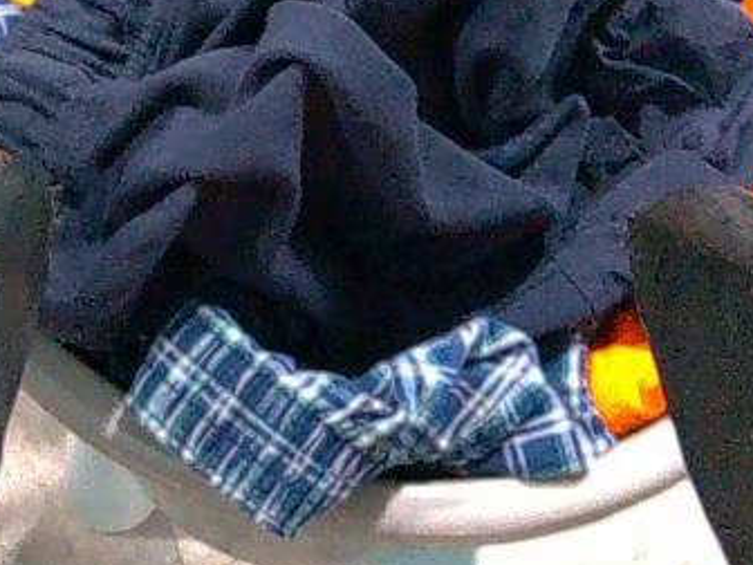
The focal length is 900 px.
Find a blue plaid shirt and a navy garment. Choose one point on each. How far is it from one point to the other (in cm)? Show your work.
Blue plaid shirt: at (285, 438), depth ≈ 22.7 cm
Navy garment: at (359, 79), depth ≈ 23.0 cm
Difference in the image plane ≈ 9.3 cm
Depth difference = 23.0 − 22.7 = 0.3 cm
Distance = √(difference in the image plane² + depth difference²) = √(9.3² + 0.3²) = 9.3 cm
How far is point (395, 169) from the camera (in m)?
0.246
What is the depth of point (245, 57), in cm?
25.6
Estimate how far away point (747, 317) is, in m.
0.080
